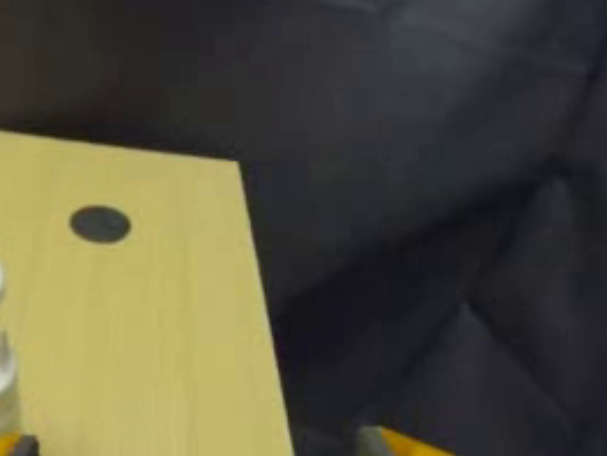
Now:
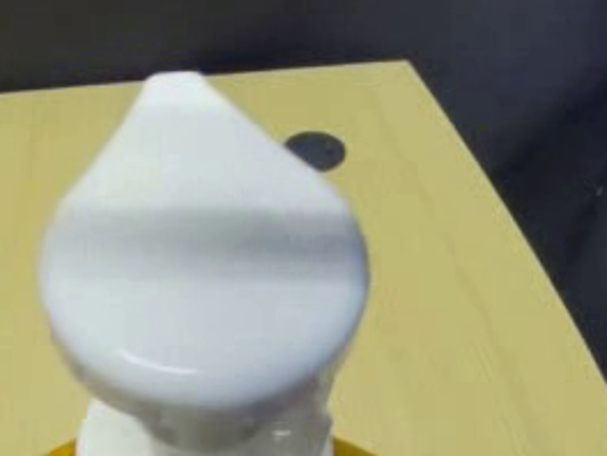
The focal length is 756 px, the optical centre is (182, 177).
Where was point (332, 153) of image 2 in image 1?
[114, 229]
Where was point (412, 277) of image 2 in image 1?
[132, 352]
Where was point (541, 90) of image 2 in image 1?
[369, 214]
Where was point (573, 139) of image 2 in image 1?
[413, 270]
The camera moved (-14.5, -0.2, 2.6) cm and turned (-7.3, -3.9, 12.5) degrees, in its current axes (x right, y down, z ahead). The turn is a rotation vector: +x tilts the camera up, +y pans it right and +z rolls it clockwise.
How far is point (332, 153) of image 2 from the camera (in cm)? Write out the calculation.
In image 1: (114, 229)
Lens distortion: too large to triangulate
Depth ~ 63.8 cm
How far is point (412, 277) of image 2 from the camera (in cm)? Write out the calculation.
In image 1: (132, 352)
Lens distortion: too large to triangulate
Depth ~ 51.8 cm
